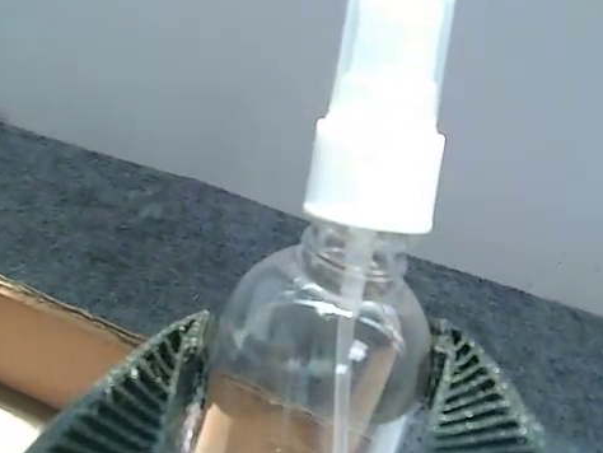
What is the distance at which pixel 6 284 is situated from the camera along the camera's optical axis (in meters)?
0.156

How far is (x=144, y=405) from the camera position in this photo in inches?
3.75

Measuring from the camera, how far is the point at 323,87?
247 millimetres

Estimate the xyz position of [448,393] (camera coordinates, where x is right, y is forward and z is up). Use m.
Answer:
(0.025, 0.098, -0.028)

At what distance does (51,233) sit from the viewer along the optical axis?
22.9cm

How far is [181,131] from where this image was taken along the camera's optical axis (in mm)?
269

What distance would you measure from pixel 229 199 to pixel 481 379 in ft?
0.635

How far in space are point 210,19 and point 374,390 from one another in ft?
0.605

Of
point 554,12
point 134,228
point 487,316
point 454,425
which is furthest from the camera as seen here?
point 487,316

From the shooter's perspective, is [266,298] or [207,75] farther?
[207,75]

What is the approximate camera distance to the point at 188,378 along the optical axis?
0.351 feet

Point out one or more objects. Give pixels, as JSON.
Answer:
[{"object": "clear bottle", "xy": [299, 407]}]

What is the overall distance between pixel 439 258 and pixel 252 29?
14.1 centimetres

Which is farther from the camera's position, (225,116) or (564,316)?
(564,316)

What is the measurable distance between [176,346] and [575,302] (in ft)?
0.790

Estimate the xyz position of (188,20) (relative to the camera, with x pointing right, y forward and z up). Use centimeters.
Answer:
(-4.7, 24.0, 8.7)

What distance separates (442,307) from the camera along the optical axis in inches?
10.33

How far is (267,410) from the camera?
0.105 m
